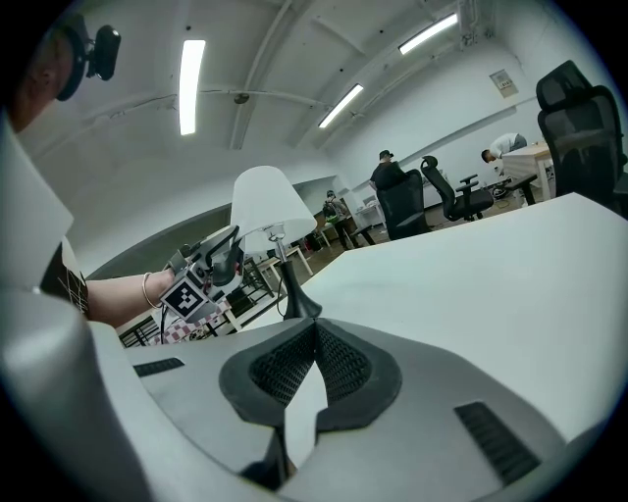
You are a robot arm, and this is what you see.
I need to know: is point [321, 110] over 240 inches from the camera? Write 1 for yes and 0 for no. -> 0
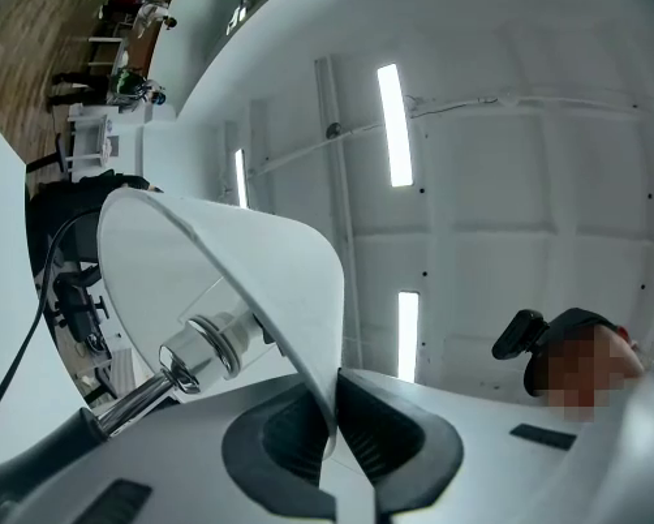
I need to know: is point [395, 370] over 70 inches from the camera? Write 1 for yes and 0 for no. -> 1
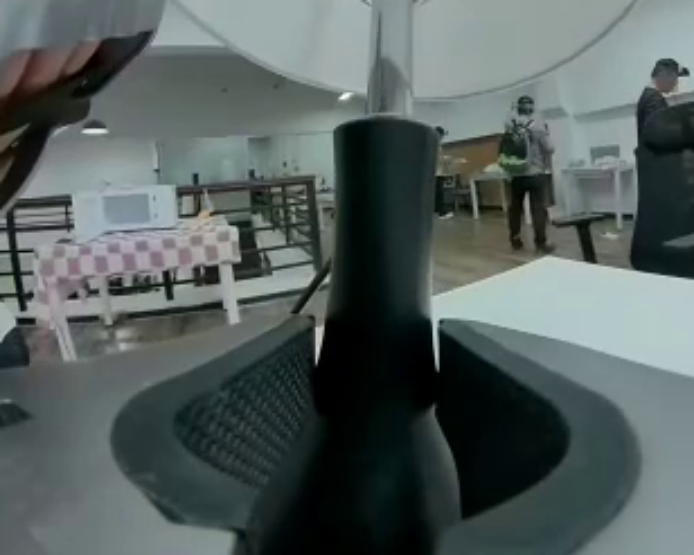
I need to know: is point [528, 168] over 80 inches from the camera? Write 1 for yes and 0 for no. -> 1
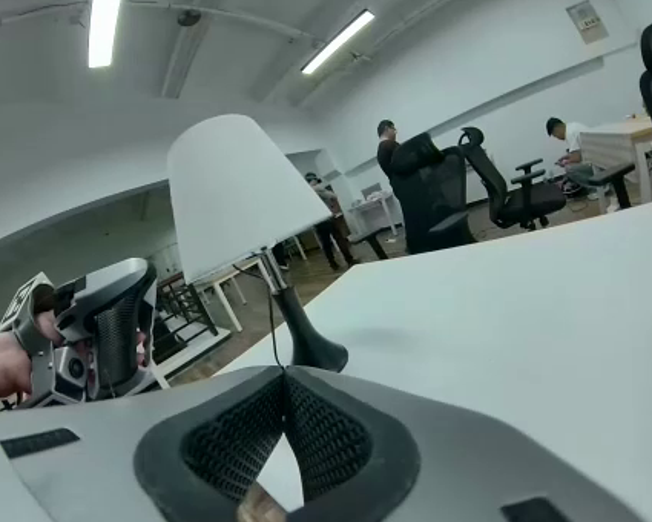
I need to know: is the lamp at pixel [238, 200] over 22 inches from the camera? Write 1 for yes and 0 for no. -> 0
